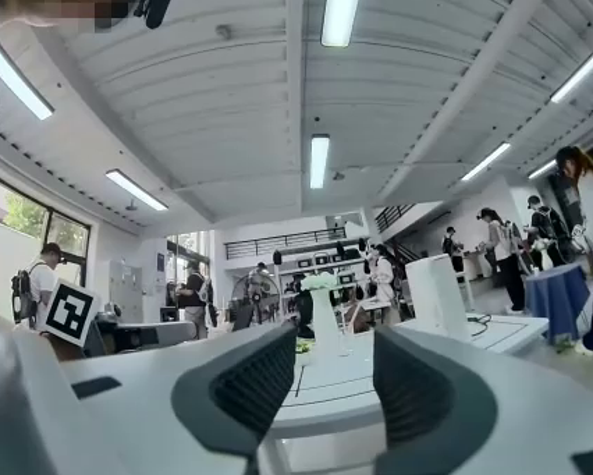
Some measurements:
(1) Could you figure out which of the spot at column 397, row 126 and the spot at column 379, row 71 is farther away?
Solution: the spot at column 397, row 126
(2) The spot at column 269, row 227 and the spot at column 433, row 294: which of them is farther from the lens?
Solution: the spot at column 269, row 227
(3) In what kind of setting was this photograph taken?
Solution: A large indoor workspace
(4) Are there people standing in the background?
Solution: Yes, several people are standing in the background.
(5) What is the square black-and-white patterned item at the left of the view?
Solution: A fiducial marker
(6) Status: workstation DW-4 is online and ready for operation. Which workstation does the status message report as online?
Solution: DW-4
